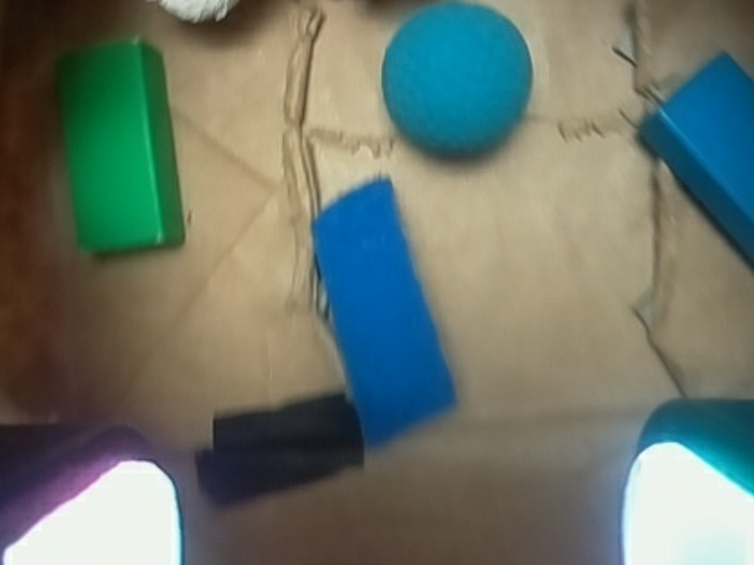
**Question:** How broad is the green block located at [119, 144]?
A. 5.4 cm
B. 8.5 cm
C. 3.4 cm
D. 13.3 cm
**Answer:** C

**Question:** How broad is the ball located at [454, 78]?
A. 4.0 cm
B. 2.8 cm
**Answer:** A

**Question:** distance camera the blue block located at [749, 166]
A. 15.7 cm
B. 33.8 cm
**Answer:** A

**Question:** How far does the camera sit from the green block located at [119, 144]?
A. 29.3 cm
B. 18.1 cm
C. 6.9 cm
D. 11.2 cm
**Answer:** B

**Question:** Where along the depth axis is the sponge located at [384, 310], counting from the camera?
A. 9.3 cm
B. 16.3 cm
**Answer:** B

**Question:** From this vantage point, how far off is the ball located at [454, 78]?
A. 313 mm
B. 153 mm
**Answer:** B

